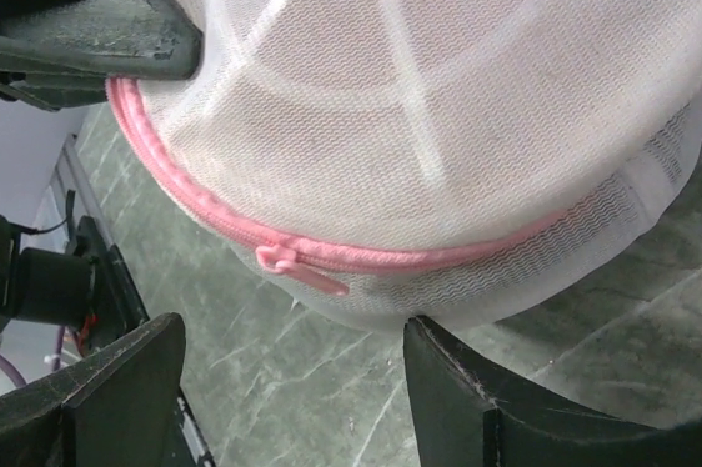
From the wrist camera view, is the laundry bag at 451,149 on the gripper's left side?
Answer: No.
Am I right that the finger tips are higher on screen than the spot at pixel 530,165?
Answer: No.
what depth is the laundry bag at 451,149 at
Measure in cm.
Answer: 11.5 cm.
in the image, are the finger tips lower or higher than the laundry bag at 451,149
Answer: Lower.
